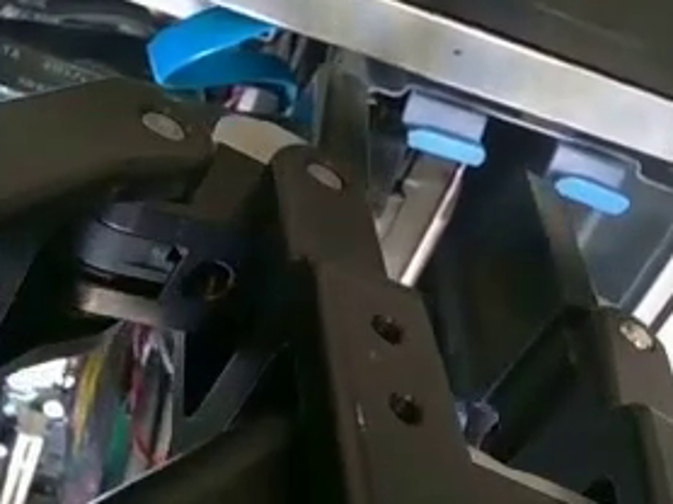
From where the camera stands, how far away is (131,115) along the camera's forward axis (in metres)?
0.11

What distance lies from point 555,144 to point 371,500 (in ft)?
0.42

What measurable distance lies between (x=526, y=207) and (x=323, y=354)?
0.07 m

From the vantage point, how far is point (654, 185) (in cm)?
19.2

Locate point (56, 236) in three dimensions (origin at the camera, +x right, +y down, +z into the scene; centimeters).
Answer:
(-2.9, -0.2, 10.1)

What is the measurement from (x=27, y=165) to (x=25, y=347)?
0.066ft

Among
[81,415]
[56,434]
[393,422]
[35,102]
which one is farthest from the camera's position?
[56,434]

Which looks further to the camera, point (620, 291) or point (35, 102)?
point (620, 291)

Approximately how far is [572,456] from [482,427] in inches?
0.80

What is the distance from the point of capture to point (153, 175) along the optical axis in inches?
4.10

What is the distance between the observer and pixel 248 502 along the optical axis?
0.08 metres

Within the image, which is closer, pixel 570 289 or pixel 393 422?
pixel 393 422

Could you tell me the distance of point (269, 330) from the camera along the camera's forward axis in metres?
0.10

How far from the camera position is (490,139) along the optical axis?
0.19 m

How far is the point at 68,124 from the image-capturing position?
101mm

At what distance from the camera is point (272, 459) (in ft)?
0.27

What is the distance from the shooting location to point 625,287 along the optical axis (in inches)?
8.12

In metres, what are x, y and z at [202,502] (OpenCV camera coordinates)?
(-0.010, 0.019, 0.075)

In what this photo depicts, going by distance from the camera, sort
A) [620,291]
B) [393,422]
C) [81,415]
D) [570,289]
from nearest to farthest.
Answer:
1. [393,422]
2. [570,289]
3. [620,291]
4. [81,415]

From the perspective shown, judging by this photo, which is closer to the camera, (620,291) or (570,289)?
(570,289)

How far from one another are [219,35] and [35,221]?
0.284ft

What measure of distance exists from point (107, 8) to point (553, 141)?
17.6cm

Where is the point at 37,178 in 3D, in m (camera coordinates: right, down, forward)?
(-0.028, -0.007, 0.091)
